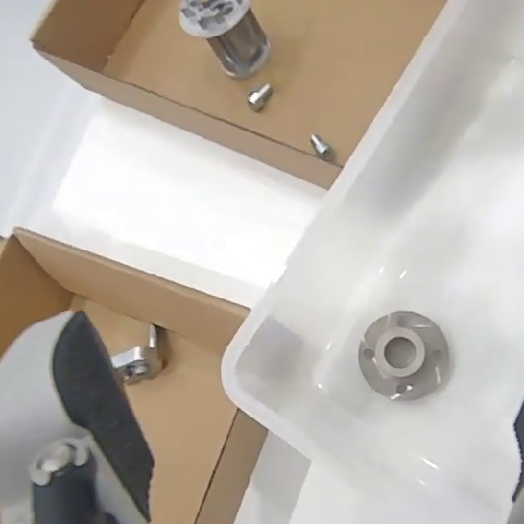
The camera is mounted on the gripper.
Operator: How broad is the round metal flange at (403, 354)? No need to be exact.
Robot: Around 5cm.
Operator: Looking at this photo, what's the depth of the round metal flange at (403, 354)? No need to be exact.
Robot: Around 27cm.
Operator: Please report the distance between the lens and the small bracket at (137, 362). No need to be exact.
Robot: Around 32cm.
